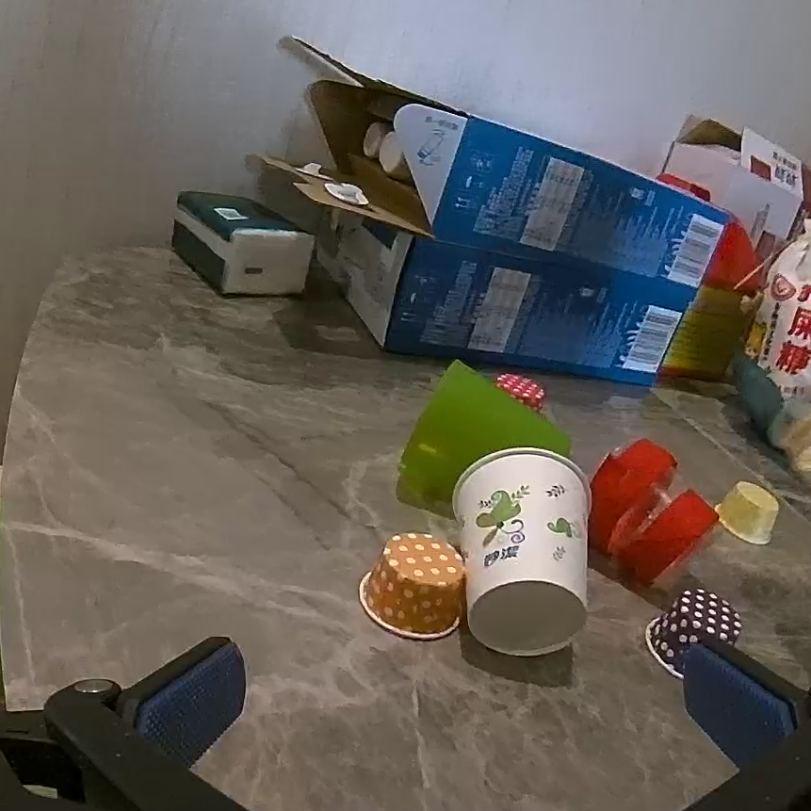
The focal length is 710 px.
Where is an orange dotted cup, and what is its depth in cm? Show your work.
Location: (415, 584)
Endpoints: (411, 532), (411, 639)
Apparent size = 639 - 532 = 107 px
Physical size ~ 4.7 cm
Distance from the camera = focal length * physical size / apparent size = 710 * 4.7 / 107 = 31.2 cm
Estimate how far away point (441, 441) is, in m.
0.372
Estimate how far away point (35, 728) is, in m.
0.083
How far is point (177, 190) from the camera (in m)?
0.624
